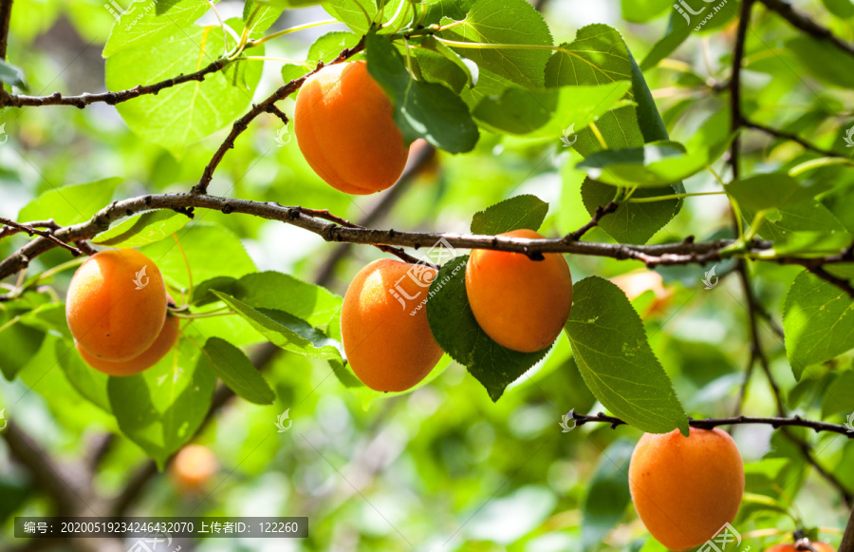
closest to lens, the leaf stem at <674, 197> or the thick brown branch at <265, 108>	The leaf stem
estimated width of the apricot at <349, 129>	1.9 inches
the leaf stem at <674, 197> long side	1.2 inches
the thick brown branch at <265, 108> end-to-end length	3.3 inches
